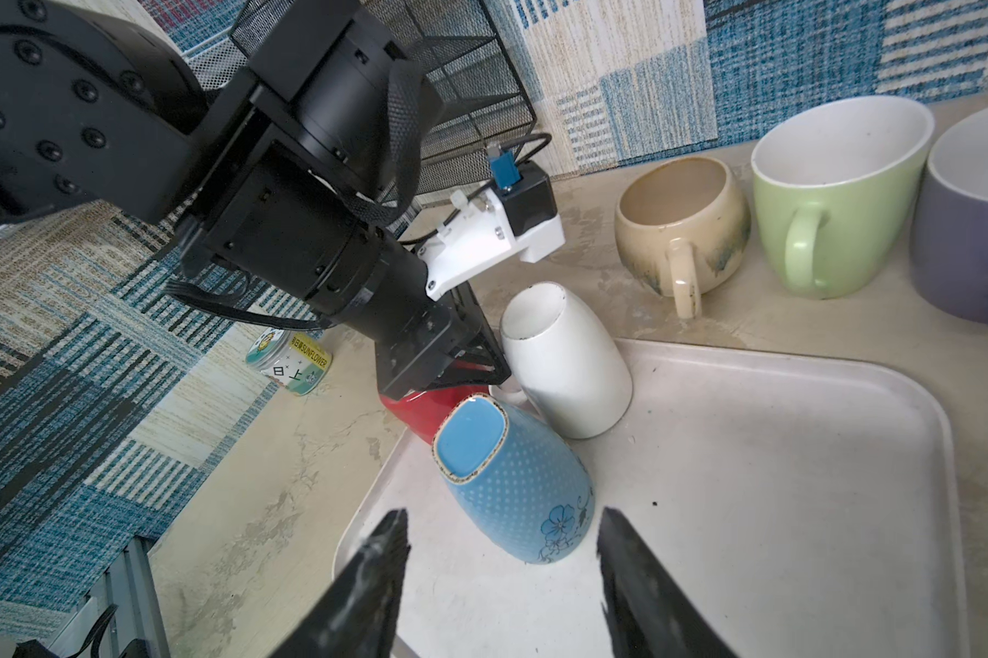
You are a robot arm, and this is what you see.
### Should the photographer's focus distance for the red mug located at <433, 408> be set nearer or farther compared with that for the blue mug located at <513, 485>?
farther

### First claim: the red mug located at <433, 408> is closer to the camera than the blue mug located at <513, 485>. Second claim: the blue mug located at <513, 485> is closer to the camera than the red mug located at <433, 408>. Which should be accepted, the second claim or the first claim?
the second claim

